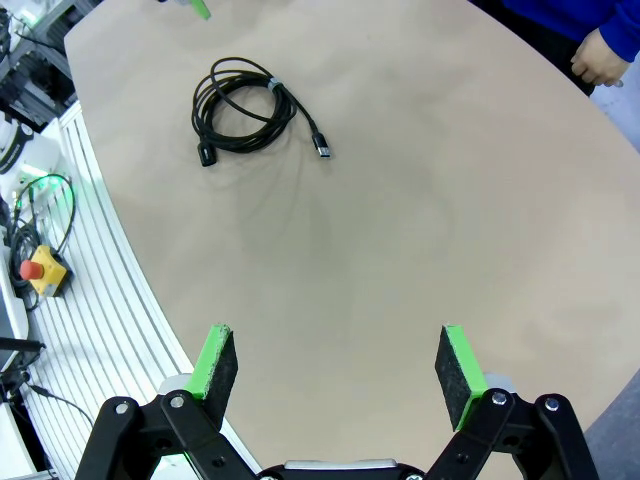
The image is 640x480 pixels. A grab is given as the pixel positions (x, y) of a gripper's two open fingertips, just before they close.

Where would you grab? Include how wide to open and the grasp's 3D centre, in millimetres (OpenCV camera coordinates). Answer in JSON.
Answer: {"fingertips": [[224, 126], [254, 103]], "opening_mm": 48, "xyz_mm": [-99, -165, 423]}

